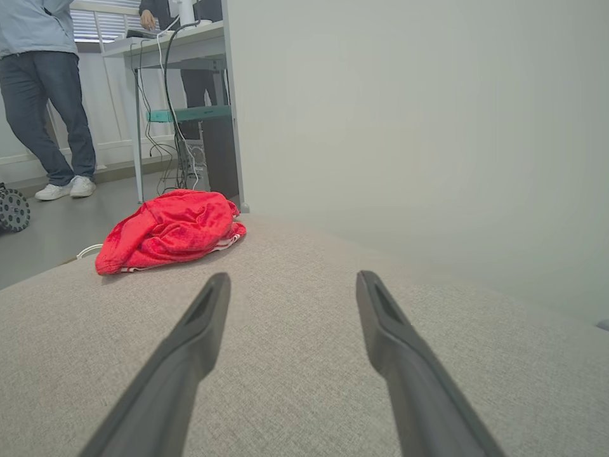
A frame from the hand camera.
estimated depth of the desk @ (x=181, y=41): 1.045 m.
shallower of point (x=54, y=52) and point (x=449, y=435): Point (x=449, y=435).
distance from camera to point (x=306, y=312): 0.303 m.
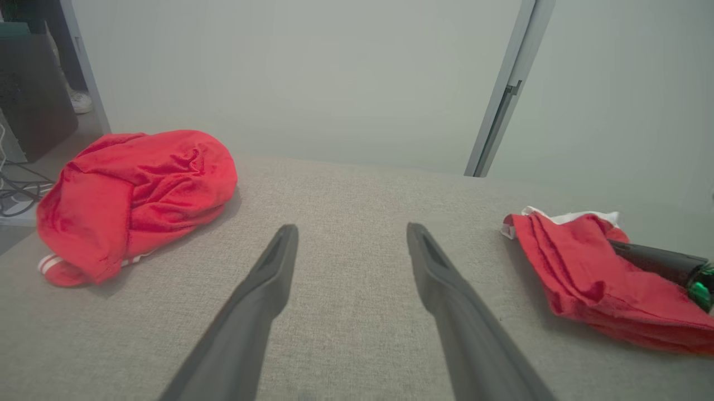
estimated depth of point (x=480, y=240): 0.299 m.
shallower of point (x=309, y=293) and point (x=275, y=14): Point (x=309, y=293).
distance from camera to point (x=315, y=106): 0.670 m.
